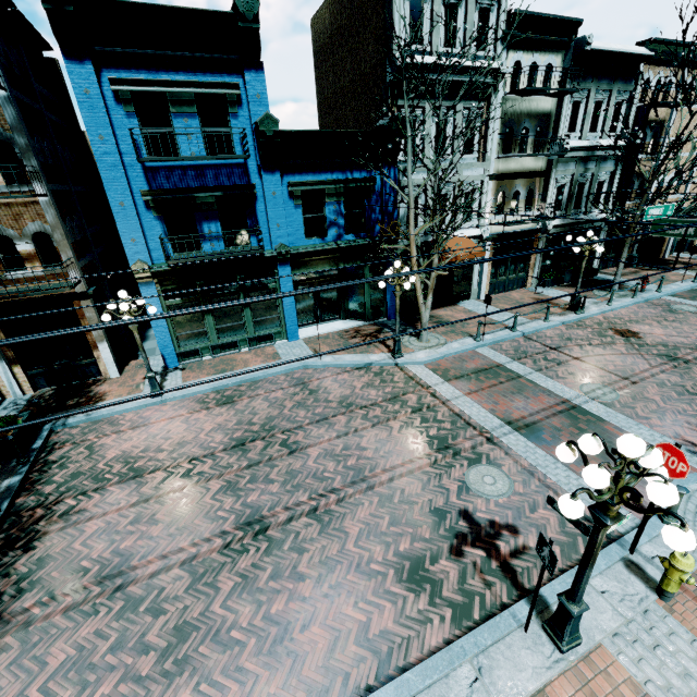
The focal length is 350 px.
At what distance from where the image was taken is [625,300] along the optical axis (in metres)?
17.9

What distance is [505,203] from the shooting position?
18094 mm

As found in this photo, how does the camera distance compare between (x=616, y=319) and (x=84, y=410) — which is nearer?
(x=84, y=410)

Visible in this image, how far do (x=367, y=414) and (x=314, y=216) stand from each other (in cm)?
856

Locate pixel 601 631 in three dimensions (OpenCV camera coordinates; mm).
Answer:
(3772, 4210, 5191)

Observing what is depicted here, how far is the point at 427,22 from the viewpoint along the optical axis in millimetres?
13375

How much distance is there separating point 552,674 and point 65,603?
7871 mm

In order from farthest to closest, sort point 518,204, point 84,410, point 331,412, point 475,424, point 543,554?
point 518,204
point 331,412
point 475,424
point 543,554
point 84,410

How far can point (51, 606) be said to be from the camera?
6.10 meters

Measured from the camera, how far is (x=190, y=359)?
14234 mm

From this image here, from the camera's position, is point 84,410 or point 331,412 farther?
point 331,412

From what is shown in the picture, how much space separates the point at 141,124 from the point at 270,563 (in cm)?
1310

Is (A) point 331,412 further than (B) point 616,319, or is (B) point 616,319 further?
(B) point 616,319

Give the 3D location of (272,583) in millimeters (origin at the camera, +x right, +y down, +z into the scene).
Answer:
(-1353, 4196, 6230)

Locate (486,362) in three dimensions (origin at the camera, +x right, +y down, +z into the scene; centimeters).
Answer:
(517, 51, 1309)

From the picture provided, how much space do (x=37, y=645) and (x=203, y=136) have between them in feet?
44.2

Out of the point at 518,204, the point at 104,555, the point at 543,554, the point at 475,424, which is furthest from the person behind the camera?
the point at 518,204

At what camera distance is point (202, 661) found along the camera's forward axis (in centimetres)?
525

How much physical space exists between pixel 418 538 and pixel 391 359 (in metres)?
7.31

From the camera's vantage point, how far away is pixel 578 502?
366 centimetres

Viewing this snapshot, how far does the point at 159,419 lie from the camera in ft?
35.9

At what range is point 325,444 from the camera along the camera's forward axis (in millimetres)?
9453

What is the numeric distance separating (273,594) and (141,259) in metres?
11.2
